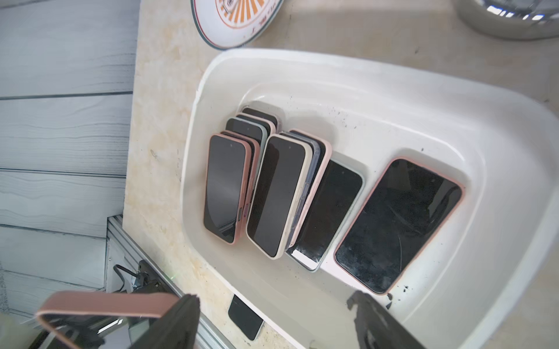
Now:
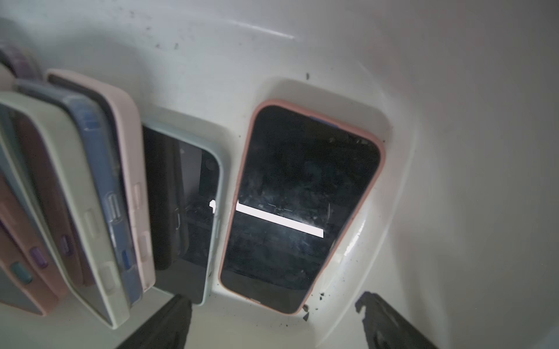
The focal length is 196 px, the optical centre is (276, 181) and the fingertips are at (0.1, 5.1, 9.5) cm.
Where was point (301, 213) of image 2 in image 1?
[406, 218]
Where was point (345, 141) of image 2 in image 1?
[441, 182]
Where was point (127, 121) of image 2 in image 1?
[328, 154]
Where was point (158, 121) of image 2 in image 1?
[334, 157]
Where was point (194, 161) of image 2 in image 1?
[349, 178]
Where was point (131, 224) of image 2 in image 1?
[305, 202]
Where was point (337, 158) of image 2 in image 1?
[435, 190]
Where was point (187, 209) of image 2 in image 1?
[331, 203]
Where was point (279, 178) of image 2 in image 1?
[396, 195]
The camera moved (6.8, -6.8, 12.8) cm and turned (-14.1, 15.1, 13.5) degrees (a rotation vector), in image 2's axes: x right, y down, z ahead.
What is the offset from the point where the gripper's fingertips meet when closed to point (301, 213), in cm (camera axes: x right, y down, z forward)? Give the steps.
Match in image 1: (406, 218)
Lens distortion: small
With the camera's turn undone = (406, 218) rotated by (14.1, -15.1, -13.5) degrees = (341, 146)
Shift in y = 146 − 213 = -67 px
Pixels from centre = 146 − 181 = -35 px
Depth = (focal length × move down − pixels from centre × move ahead) / shift = (196 × (-6.8) − (-35) × 12.8) / (-67) = (-1332.8 − (-448)) / (-67) = -884.8 / (-67) = 13.2 cm
Right of the camera ≈ 1.7 cm
Down from the camera ≈ 2.0 cm
Offset = (right, down, depth) − fingertips = (1.7, 2.0, 13.2) − (0.1, 5.1, 9.5) = (1.6, -3.1, 3.7) cm
Is that point where the fingertips would close? no
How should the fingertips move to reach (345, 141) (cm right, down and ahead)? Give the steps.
Match in image 1: (441, 182)
Lens distortion: small, but non-square pixels can throw off triangulation
Estimated depth ≈ 10.7 cm
Right of the camera = (x − centre x) × depth / focal length = (345 − 276) × 10.7 / 196 = 3.8 cm
Down from the camera = (y − centre y) × depth / focal length = (141 − 181) × 10.7 / 196 = -2.2 cm
Offset = (right, down, depth) − fingertips = (3.8, -2.2, 10.7) − (0.1, 5.1, 9.5) = (3.7, -7.3, 1.2) cm
Is that point where the fingertips would close? no
